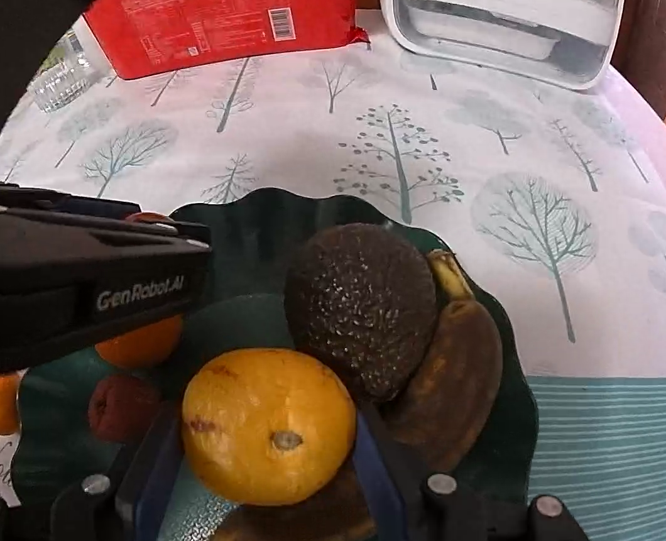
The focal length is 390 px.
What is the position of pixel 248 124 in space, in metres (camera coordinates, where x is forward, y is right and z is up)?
(0.290, -0.064, 0.119)

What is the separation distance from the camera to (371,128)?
0.916 ft

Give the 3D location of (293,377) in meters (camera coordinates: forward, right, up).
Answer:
(0.104, -0.011, -0.030)

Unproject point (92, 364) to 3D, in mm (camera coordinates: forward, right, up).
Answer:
(163, -122, -47)

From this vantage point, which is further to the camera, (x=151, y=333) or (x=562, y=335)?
(x=562, y=335)

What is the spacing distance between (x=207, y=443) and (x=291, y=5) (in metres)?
0.386

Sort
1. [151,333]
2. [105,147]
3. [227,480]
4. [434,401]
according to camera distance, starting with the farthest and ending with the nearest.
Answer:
[105,147], [151,333], [434,401], [227,480]

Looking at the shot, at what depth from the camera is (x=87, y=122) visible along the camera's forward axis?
32.9 centimetres

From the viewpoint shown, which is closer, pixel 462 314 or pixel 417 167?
pixel 462 314

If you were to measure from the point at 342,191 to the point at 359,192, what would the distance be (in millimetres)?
11

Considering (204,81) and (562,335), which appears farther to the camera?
(204,81)

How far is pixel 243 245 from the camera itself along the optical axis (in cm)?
19.9

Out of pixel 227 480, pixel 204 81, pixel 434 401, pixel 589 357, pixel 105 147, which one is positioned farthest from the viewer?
pixel 204 81

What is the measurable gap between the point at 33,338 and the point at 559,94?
0.449 metres

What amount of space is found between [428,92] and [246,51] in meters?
0.198

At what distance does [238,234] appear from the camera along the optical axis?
0.654ft

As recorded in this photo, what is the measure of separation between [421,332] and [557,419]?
9.9 cm

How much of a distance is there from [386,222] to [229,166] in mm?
131

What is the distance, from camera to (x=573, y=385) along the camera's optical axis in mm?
166

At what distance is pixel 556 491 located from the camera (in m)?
0.138

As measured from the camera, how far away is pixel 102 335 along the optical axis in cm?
6.3

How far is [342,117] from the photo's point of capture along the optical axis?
0.948 feet

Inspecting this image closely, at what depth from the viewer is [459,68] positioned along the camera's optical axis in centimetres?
34.0
